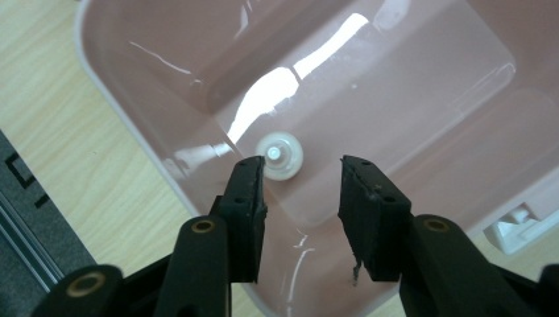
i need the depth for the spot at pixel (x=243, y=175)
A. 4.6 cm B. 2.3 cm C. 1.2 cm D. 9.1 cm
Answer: D. 9.1 cm
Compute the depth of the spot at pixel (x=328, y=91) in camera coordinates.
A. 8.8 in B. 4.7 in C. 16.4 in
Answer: A. 8.8 in
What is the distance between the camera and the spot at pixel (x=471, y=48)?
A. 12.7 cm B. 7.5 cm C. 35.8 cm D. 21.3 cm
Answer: D. 21.3 cm
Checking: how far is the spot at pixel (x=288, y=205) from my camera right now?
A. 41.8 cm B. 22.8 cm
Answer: B. 22.8 cm
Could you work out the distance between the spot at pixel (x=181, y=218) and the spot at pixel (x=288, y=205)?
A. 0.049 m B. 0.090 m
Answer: B. 0.090 m
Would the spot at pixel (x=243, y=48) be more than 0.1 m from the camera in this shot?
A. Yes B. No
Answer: A. Yes
